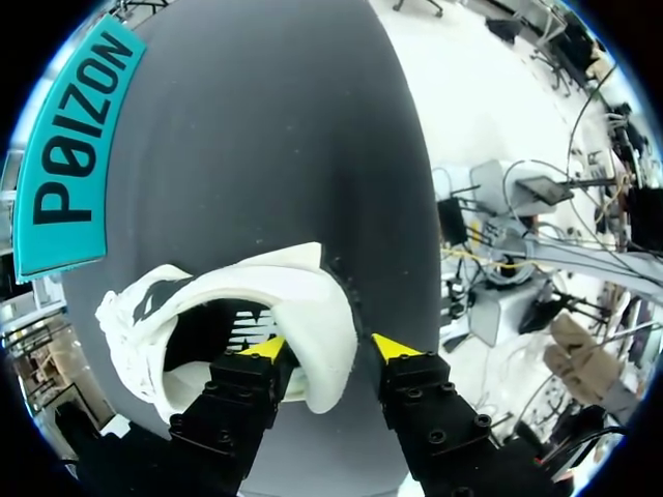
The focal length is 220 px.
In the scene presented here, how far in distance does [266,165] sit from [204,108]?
0.358ft

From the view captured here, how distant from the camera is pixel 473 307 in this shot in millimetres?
831

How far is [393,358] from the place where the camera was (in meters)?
0.088

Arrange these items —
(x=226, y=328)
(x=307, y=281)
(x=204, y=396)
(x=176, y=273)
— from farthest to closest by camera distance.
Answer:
(x=176, y=273) > (x=226, y=328) > (x=307, y=281) > (x=204, y=396)

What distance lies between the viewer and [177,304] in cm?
9.7

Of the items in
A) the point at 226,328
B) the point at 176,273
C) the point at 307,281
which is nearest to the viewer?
the point at 307,281

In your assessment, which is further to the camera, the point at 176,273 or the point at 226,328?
the point at 176,273

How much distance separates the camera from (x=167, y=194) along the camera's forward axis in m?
0.171

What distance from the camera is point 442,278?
2.719 feet

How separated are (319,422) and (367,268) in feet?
0.634

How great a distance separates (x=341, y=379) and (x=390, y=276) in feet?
0.377

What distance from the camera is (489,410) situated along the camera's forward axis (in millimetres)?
1101

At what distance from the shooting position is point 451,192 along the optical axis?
80.7 cm

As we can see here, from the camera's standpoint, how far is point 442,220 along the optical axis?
2.656 feet

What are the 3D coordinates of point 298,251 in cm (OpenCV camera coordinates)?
(-2.6, -0.2, 16.9)

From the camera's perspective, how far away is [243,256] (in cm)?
17.9

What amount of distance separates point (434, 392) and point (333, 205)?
150mm

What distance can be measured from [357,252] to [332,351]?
0.106 metres

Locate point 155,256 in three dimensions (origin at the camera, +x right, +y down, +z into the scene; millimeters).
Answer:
(-188, 2, 178)

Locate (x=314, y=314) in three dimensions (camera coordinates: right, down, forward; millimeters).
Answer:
(-8, 26, 91)

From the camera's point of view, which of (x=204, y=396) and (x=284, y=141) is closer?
(x=204, y=396)

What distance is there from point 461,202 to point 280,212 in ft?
2.916

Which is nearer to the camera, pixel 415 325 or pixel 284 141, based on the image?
pixel 284 141
